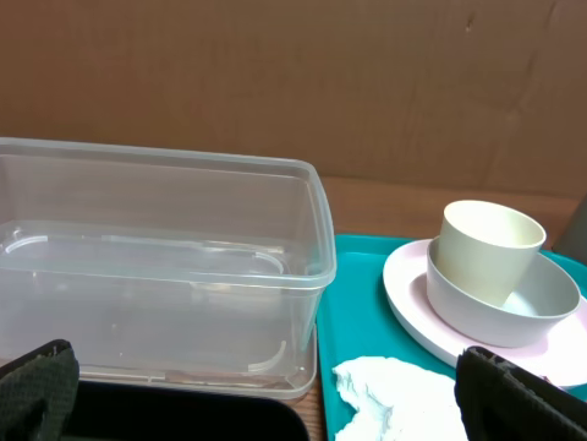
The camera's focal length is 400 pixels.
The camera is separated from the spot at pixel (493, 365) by 0.085 metres.
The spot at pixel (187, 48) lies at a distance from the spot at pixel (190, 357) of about 0.434 metres.
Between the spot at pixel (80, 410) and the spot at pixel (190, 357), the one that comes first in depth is the spot at pixel (80, 410).
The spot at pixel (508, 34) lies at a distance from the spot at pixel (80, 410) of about 0.621 metres.
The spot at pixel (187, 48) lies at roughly 0.545 metres from the camera.
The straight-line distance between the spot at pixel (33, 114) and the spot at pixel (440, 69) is 0.616 metres.
